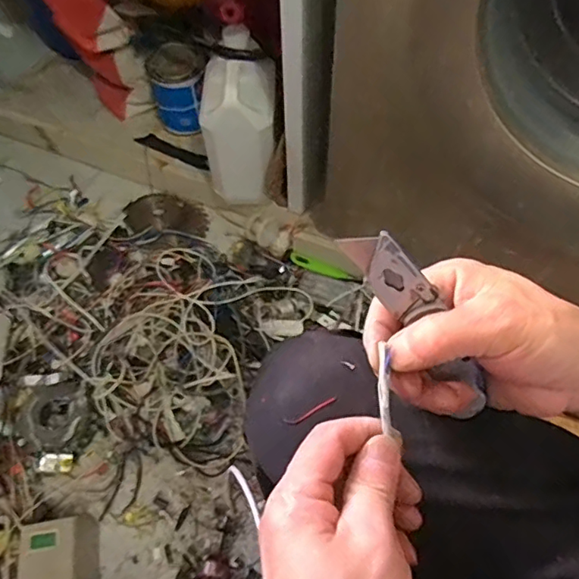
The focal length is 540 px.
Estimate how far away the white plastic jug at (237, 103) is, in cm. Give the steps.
Opposite edges: (239, 25), (235, 203)
Physical size ≈ 26.7 cm
Size in pixels = √((239 − 235)² + (203 − 25)²) = 178 px
Depth = focal length × physical size ÷ size in pixels = 540 × 26.7 ÷ 178 = 81.0 cm
